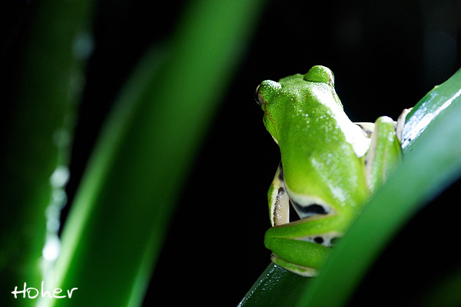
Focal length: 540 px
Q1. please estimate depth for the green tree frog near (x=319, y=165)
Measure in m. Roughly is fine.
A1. Approximately 0.10 m.

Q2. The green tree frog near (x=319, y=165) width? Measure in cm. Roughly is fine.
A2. It's about 2 cm across.

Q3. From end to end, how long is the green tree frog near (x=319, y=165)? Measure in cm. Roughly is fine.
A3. It measures roughly 4 cm.

